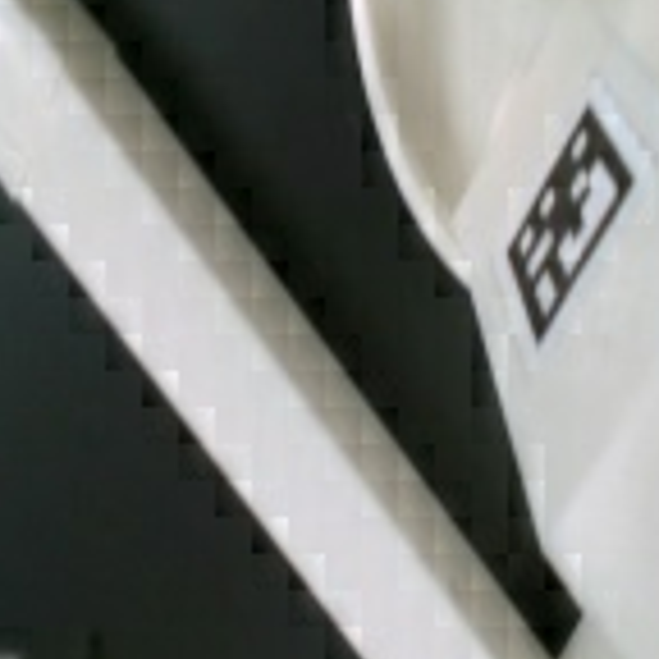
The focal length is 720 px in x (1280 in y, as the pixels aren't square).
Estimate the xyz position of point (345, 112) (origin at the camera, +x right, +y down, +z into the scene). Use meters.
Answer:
(0.004, -0.032, 0.187)

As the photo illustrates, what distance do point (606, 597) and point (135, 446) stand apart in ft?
0.493

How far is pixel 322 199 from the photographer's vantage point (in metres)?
0.191

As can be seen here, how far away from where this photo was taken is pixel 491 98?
0.173 meters

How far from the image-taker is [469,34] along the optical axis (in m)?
0.171

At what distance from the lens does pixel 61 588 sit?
218 millimetres

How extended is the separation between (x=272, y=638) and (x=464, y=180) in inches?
3.77

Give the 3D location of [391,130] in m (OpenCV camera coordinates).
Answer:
(0.013, -0.024, 0.152)

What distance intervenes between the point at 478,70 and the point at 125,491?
0.119 meters

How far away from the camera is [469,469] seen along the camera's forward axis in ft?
0.649

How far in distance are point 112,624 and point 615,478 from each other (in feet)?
0.556

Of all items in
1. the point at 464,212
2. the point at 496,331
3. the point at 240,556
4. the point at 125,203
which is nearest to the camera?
the point at 496,331

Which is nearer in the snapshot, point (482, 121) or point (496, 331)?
point (496, 331)

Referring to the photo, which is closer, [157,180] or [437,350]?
[157,180]

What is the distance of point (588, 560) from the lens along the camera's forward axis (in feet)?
0.287

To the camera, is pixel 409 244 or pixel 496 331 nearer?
pixel 496 331

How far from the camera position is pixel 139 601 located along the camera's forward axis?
0.216 metres

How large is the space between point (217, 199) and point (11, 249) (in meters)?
0.059

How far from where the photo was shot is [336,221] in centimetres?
19.2

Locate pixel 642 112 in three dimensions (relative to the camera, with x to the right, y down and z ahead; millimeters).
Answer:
(45, -18, 103)

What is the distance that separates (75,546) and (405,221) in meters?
0.110

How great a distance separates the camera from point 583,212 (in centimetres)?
10.7

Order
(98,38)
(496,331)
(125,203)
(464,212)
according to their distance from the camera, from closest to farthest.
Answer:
1. (496,331)
2. (464,212)
3. (125,203)
4. (98,38)
